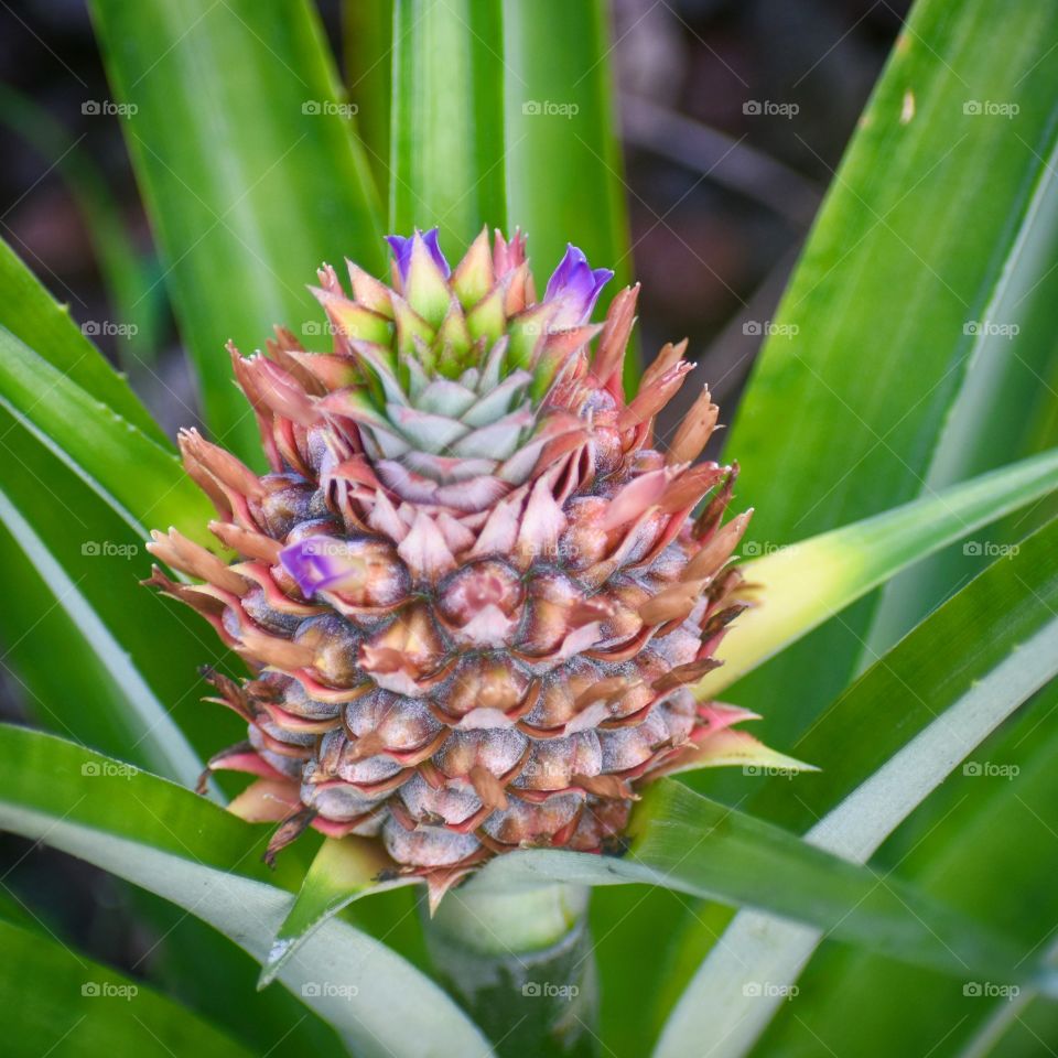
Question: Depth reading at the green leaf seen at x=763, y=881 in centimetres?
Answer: 23.4

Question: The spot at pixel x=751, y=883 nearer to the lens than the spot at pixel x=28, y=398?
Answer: Yes.

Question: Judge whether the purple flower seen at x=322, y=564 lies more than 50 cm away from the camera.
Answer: No.

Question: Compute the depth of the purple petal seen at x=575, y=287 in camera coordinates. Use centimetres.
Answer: 27.6

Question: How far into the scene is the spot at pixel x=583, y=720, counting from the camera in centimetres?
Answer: 27.2

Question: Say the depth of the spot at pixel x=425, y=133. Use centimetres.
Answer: 33.3

